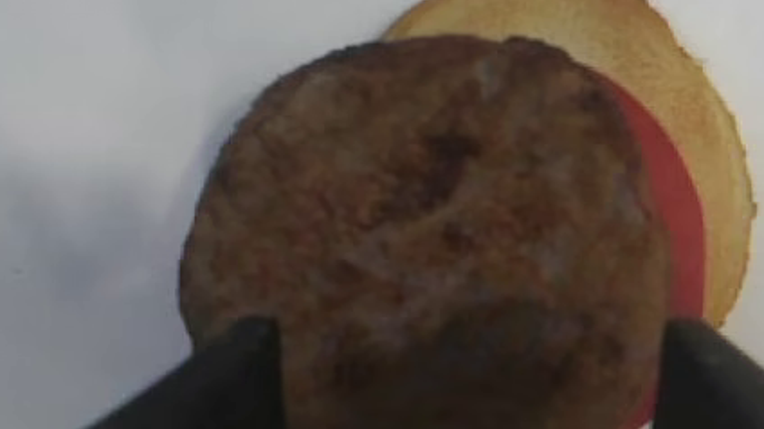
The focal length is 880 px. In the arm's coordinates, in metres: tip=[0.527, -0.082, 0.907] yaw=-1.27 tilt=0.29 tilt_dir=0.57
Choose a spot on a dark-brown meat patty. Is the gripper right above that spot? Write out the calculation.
Dark-brown meat patty: pixel (426, 267)
Where the gripper would land: (484, 324)
Offset right in the image ≈ -0.010 m
Offset up in the image ≈ 0.011 m
Image right, in the arm's axes = (cos(yaw), sin(yaw)) = (cos(-1.27), sin(-1.27)) = (0.296, -0.955)
Image up, in the arm's axes = (-sin(yaw), cos(yaw)) = (0.955, 0.296)
Move = offset right * image right + offset up * image up = -0.010 * (0.296, -0.955) + 0.011 * (0.955, 0.296) = (0.008, 0.013) m
Target = tip + move = (0.527, -0.082) + (0.008, 0.013) = (0.535, -0.069) m
Distance to move = sqrt(0.008^2 + 0.013^2) = 0.015 m
Lined up (within 0.02 m)? 0.015 < 0.02, so yes
